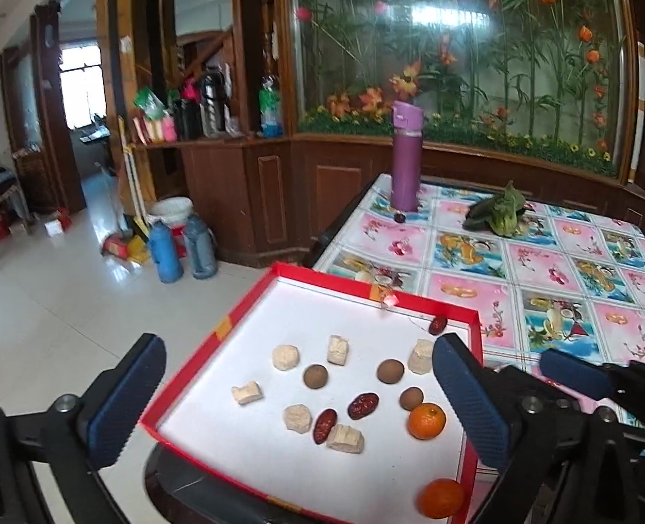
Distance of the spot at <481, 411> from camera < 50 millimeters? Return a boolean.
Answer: false
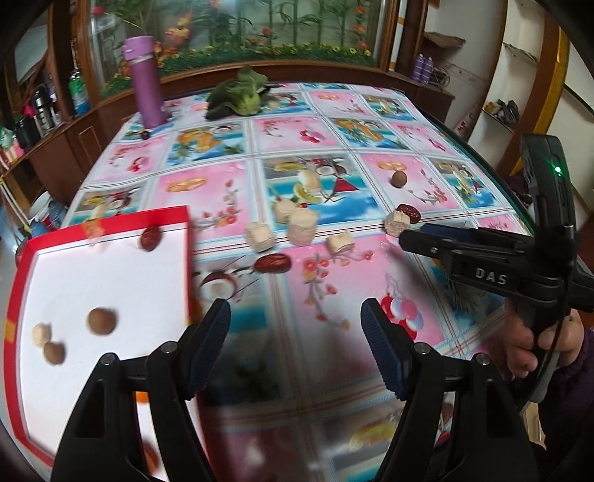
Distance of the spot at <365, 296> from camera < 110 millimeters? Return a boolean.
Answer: false
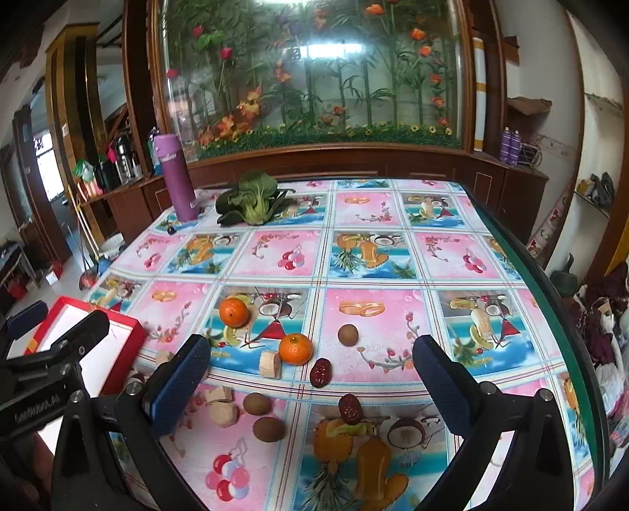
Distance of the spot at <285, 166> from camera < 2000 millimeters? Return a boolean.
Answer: true
